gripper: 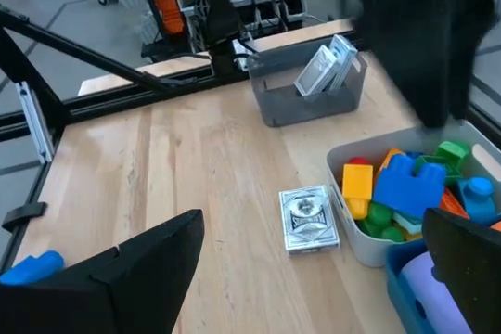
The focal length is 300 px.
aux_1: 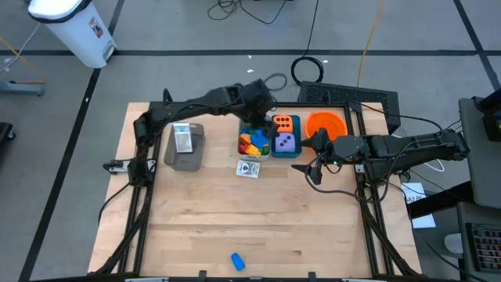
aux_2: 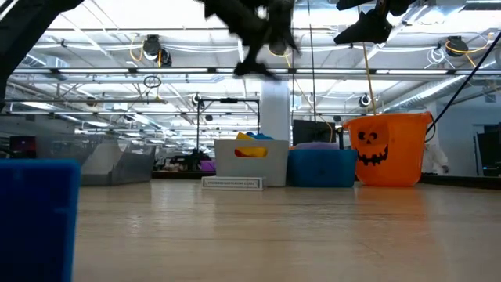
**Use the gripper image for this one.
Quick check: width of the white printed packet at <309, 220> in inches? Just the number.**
2.6

